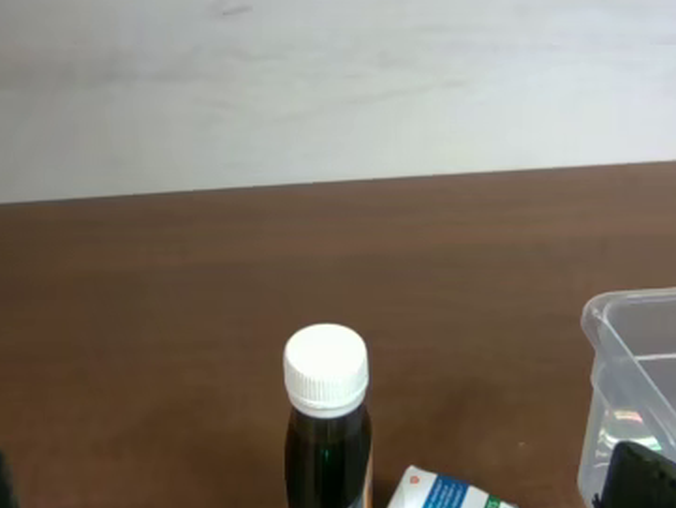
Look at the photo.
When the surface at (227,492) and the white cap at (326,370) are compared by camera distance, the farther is the surface at (227,492).
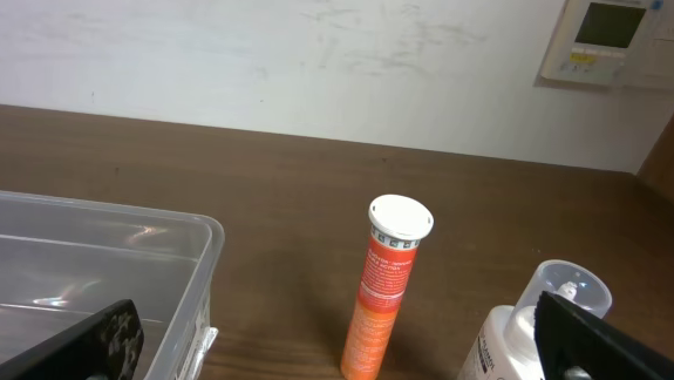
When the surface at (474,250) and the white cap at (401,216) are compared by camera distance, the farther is the surface at (474,250).
